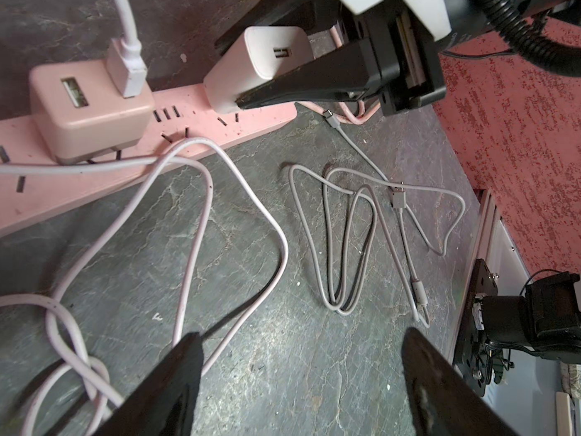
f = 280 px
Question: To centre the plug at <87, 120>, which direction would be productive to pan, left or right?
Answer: left

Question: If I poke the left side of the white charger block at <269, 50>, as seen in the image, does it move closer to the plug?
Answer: no

